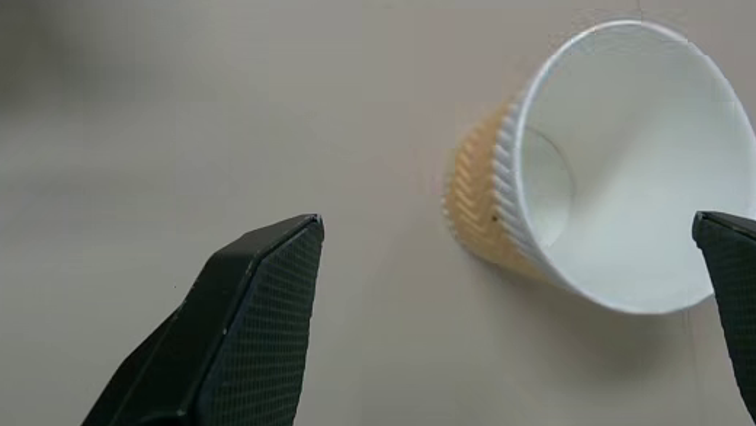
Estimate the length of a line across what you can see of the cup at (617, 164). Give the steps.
Actual span ≈ 7.9 cm
Edge pixels: (548, 281), (690, 44)
Span in pixels = sqrt((690 - 548)^2 + (281 - 44)^2) = 276 px
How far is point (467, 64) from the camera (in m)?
0.234
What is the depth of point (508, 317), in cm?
23.2
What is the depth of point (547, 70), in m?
0.154
